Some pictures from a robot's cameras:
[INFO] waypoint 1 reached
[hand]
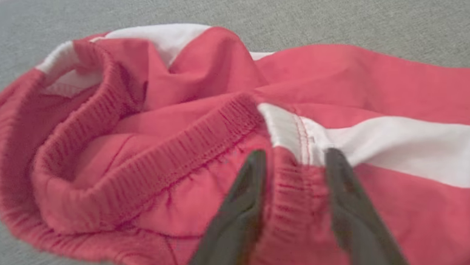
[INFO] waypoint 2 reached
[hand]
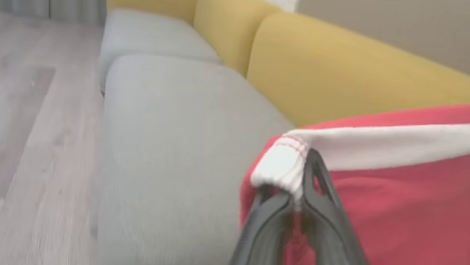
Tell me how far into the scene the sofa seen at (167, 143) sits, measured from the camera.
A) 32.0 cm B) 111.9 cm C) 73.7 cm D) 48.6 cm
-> C
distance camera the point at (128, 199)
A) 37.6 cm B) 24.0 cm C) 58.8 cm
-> C
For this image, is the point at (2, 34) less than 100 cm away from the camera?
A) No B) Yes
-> A
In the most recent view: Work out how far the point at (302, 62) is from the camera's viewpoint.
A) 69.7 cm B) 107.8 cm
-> B
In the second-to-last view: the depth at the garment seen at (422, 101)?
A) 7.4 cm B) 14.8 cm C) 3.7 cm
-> B
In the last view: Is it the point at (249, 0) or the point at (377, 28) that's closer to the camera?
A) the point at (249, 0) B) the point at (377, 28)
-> B
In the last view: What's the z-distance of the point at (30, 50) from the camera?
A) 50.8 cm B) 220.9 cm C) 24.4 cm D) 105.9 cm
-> B
